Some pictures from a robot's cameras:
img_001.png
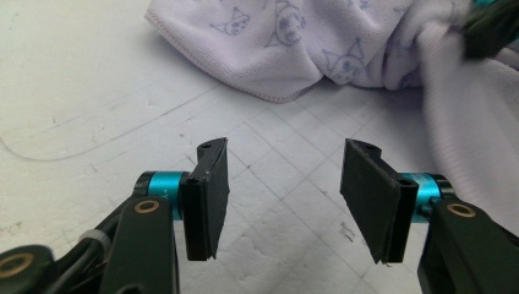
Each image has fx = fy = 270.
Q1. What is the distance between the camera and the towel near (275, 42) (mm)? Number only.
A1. 153

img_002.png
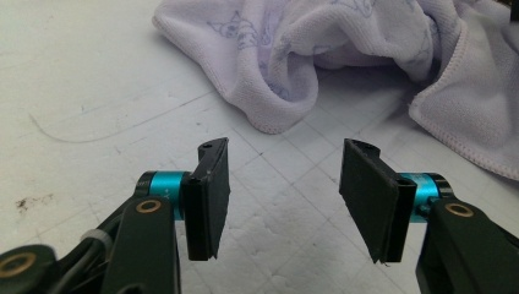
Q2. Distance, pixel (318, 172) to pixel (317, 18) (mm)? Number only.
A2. 80

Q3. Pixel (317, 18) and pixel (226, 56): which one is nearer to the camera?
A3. pixel (317, 18)

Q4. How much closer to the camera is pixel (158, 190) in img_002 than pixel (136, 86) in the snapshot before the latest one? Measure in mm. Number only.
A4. 87

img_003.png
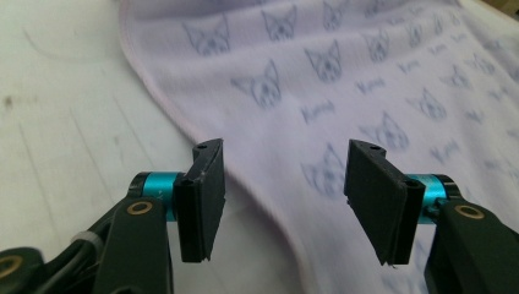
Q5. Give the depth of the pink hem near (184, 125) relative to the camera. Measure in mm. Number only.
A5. 133

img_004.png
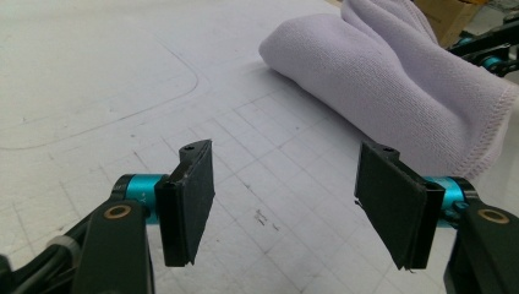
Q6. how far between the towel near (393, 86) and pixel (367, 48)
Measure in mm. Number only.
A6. 39

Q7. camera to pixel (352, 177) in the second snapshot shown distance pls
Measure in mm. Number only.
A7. 91

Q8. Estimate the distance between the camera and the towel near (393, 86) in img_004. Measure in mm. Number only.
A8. 182

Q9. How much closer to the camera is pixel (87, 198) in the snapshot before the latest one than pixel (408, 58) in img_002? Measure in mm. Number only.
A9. 60

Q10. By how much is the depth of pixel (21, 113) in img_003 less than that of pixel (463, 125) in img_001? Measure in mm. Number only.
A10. 42

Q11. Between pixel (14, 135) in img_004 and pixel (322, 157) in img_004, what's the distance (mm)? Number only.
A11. 191

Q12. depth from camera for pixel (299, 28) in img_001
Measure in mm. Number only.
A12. 147

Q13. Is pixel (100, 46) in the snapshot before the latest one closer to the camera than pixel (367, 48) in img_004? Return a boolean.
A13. True

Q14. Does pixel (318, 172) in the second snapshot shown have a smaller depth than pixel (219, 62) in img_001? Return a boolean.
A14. True

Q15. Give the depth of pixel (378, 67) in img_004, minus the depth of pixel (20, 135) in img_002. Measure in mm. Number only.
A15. 56

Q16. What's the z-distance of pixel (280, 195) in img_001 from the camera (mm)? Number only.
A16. 131

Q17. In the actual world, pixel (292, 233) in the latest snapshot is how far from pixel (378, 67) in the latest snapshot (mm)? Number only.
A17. 131

